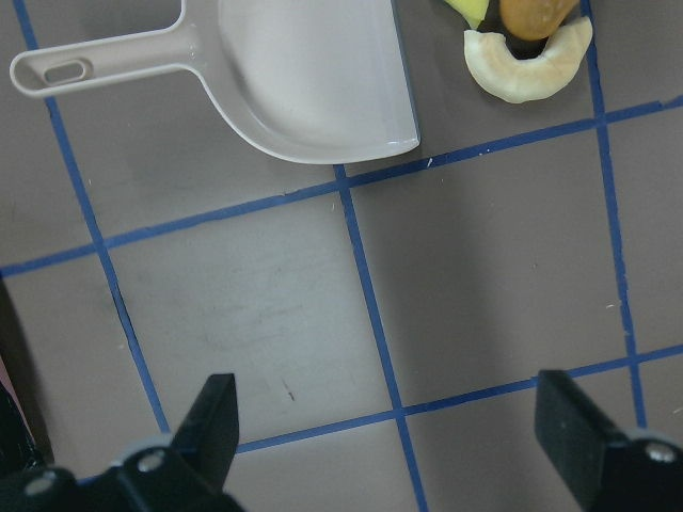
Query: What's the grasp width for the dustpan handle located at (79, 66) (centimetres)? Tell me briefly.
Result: About 3.1 cm.
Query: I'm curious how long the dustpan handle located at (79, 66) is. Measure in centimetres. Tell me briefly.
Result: 13.7 cm, roughly.
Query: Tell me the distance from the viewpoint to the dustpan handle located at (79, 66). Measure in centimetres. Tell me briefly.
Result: Close to 37.3 cm.
